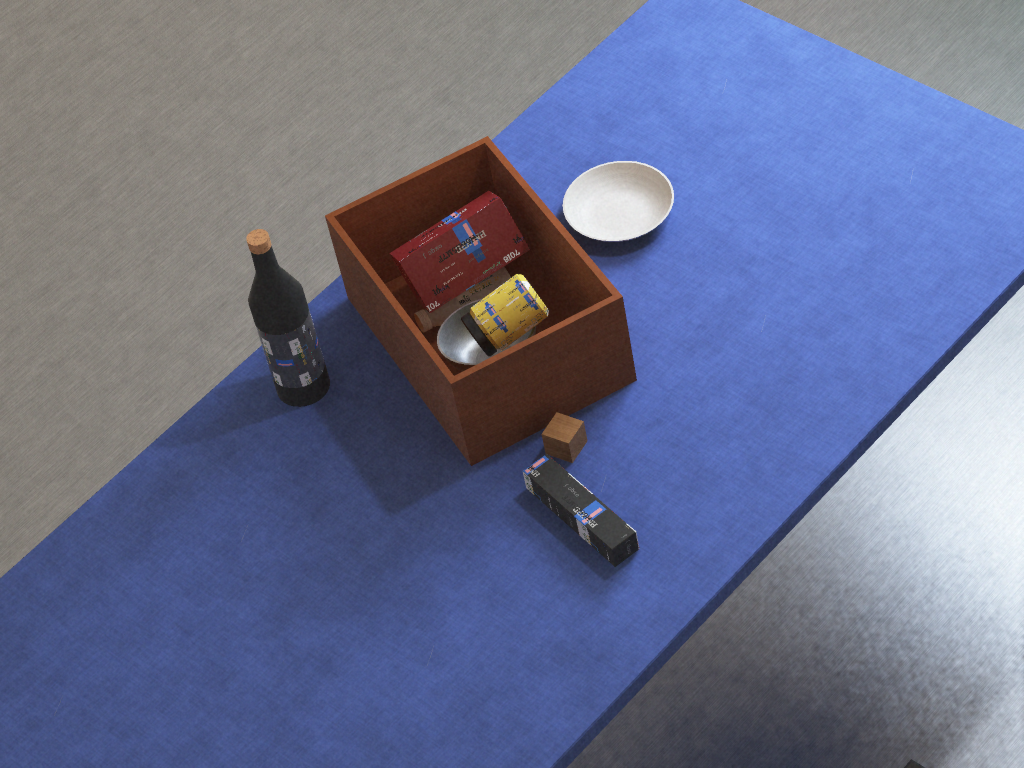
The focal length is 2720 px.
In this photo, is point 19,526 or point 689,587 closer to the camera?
point 689,587

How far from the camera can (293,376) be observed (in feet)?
12.233

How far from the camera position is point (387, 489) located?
365.6 centimetres

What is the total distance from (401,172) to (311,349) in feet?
4.256

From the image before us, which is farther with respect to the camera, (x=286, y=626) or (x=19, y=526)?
(x=19, y=526)

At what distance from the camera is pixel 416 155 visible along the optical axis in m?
4.986

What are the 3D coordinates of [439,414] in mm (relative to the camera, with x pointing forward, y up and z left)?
(3694, -41, 98)

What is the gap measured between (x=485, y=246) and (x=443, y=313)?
11.7 cm

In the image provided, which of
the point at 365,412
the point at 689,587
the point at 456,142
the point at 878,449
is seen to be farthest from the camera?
the point at 456,142

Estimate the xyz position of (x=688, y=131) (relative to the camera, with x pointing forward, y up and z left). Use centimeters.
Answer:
(402.3, 37.4, -26.1)

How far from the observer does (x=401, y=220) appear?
3.840m

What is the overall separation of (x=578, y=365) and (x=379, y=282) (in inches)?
11.53

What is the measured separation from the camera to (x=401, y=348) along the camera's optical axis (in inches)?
146.43

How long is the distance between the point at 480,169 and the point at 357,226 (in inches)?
7.74

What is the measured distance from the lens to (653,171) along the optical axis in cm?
393.9

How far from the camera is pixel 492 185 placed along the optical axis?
388.5cm

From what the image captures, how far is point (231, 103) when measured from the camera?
16.908ft
